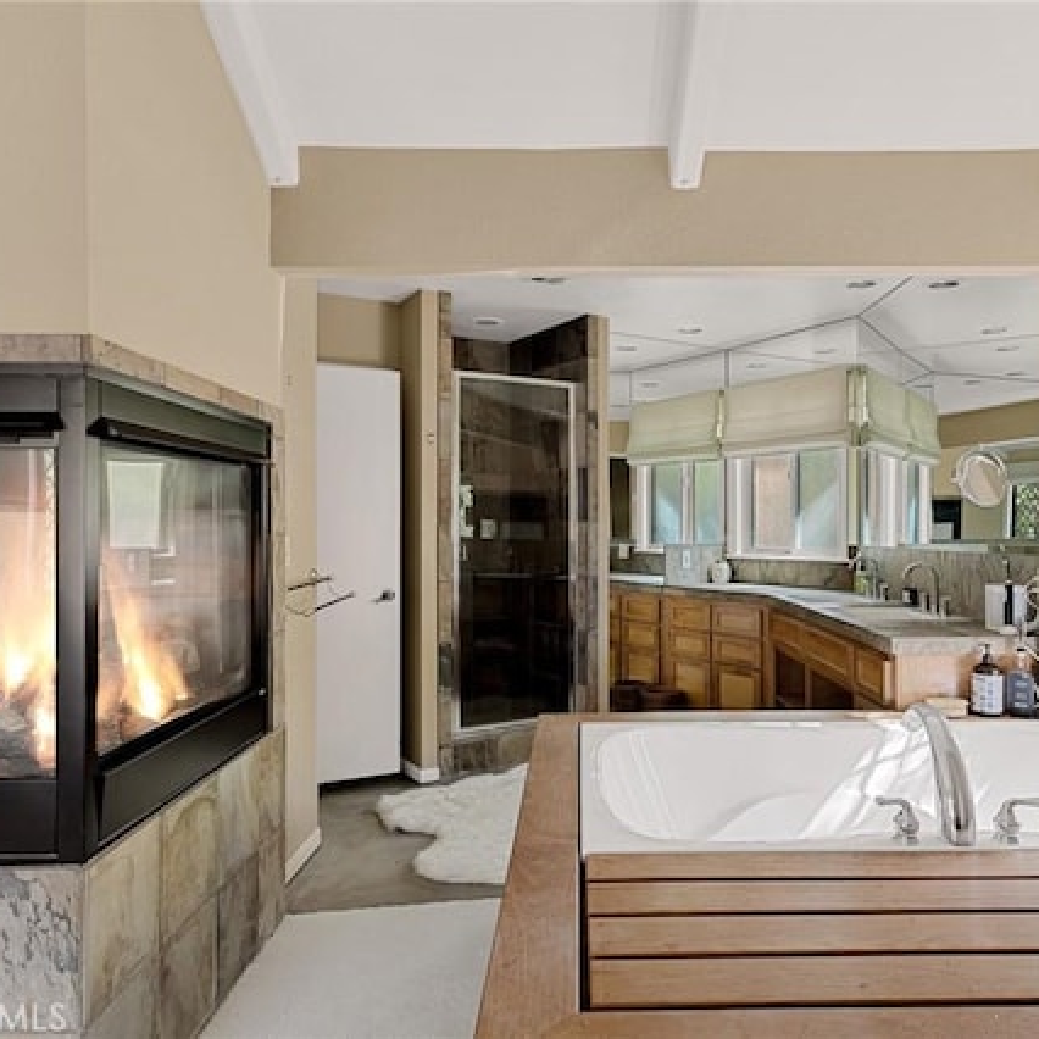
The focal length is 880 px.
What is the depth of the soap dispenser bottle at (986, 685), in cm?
283.8
